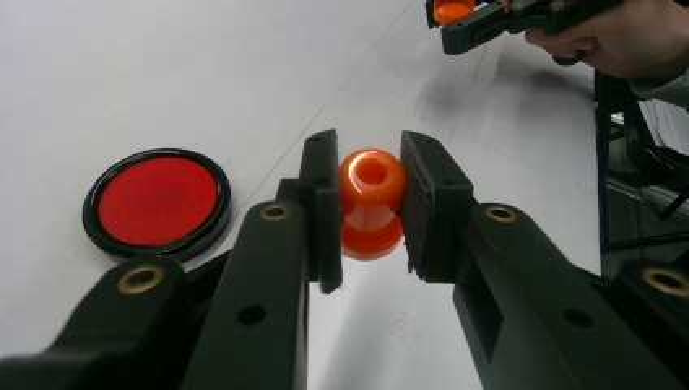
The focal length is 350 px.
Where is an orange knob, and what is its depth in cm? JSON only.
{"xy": [371, 171], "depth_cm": 10.3}
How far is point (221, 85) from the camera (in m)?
0.256
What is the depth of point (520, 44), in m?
0.362
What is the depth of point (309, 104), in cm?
25.7
